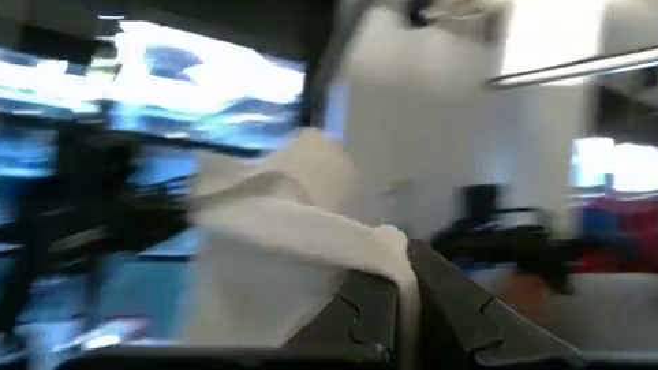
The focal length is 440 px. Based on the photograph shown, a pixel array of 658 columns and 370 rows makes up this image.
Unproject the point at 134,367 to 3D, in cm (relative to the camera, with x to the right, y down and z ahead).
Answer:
(-1.6, 1.5, 3.6)

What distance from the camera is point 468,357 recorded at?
5.7 cm

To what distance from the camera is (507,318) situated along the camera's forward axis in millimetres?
65

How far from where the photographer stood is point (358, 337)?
0.06 metres

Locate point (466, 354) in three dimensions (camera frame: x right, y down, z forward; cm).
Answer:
(1.8, 2.2, 5.7)

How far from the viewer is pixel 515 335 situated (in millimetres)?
59

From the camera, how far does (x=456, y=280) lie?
79 millimetres

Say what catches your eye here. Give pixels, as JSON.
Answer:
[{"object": "shirt", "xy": [363, 254]}]

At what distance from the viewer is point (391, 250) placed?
95mm

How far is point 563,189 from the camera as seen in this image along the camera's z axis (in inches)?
136.12

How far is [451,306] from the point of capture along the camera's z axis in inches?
2.72
